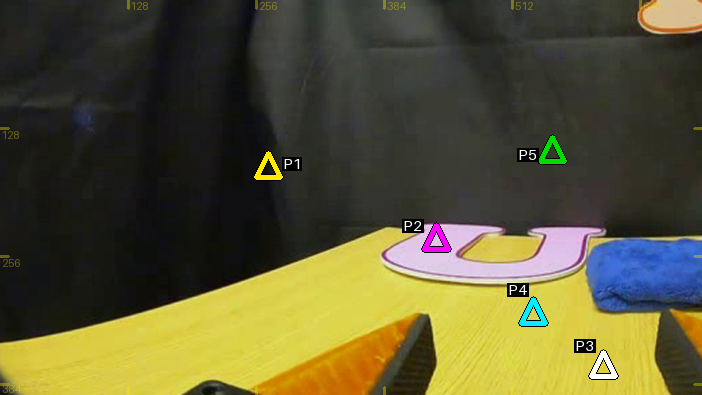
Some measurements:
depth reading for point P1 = 102.7 cm
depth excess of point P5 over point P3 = 42.0 cm
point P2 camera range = 74.4 cm
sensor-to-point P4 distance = 40.1 cm
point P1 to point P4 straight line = 76.0 cm
